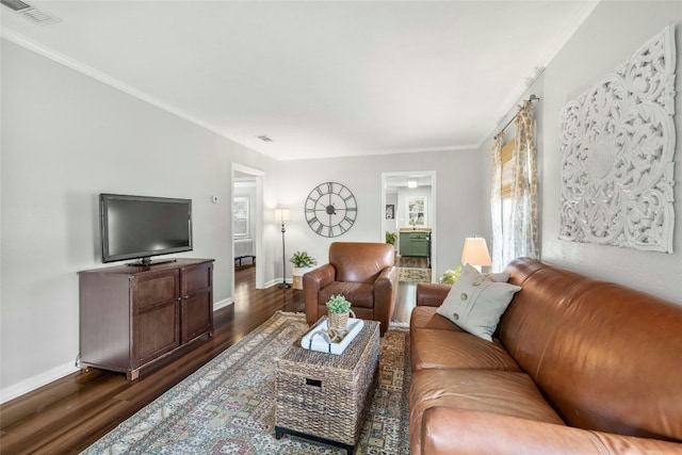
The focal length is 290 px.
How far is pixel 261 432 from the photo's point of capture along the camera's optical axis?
5.47 ft

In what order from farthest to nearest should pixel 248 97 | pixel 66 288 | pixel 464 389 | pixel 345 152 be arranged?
pixel 345 152
pixel 248 97
pixel 66 288
pixel 464 389

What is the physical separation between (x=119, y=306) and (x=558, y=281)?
2.97 m

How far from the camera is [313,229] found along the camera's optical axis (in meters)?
5.57

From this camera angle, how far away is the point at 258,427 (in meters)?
1.70

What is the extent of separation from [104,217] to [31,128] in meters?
0.75

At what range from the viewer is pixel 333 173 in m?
5.47

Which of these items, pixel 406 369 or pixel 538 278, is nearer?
pixel 538 278

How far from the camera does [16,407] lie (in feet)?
6.12

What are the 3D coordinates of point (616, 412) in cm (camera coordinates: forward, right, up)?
(95, 91, -61)

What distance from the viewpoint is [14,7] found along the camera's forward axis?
1712 millimetres

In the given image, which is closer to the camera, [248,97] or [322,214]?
[248,97]

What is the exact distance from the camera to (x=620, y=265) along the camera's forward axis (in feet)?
4.76

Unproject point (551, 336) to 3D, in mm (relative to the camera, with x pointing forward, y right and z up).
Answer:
(1401, 1023, -528)

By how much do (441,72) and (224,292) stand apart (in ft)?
12.2

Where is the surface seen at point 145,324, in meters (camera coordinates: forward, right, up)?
(2.30, -1.56, -0.77)

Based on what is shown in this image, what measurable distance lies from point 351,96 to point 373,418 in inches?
108

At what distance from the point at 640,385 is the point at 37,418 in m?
3.02

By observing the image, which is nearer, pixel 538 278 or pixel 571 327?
pixel 571 327

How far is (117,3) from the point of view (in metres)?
1.68

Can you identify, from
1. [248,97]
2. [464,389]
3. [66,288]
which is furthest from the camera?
[248,97]

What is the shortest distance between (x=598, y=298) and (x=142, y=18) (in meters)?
2.91

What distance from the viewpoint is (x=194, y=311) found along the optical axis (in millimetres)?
2822
